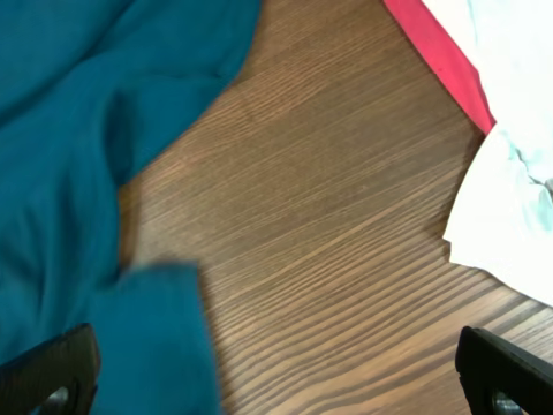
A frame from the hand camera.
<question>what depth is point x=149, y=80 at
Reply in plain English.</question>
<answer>Somewhere near 350 millimeters.</answer>
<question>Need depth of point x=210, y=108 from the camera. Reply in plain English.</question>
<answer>About 345 millimeters.</answer>
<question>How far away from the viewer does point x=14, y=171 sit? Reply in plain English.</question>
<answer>That's 358 millimeters.</answer>
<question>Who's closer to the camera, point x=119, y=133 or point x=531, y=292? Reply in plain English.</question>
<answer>It's point x=531, y=292.</answer>
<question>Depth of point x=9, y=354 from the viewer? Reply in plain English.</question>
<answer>Close to 352 millimeters.</answer>
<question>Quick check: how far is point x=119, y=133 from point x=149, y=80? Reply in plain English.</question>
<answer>Just about 57 millimeters.</answer>
